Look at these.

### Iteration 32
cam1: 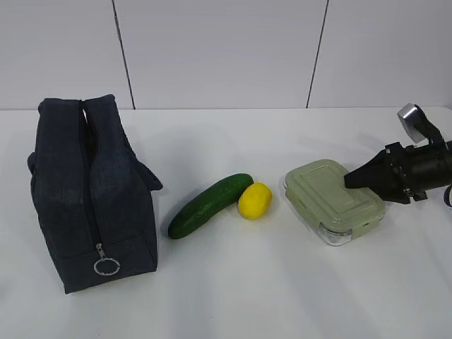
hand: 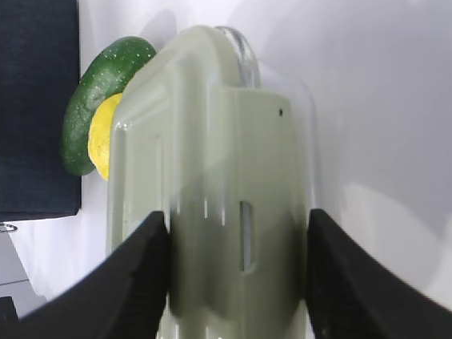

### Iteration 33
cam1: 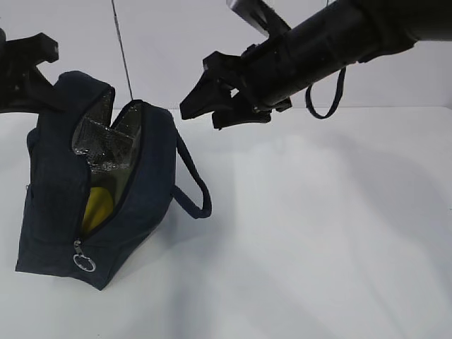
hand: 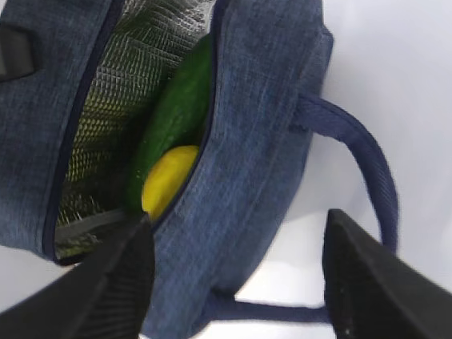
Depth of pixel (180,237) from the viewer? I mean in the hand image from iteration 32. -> The depth is 11.2 cm.
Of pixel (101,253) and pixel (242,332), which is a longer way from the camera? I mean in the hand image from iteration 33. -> Pixel (242,332), by depth.
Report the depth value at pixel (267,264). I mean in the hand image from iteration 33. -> Its depth is about 37.1 cm.
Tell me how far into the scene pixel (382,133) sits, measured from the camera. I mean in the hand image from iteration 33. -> Around 32.2 cm.
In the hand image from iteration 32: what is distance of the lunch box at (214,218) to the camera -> It's roughly 10.3 cm from the lens.
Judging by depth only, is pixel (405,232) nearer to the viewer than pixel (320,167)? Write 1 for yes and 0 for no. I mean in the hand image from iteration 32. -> 1
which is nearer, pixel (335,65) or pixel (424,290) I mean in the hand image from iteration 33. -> Pixel (424,290) is closest.
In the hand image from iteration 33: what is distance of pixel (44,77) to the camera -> It's about 22.3 cm away.
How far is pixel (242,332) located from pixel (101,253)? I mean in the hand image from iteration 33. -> About 31.5 cm.
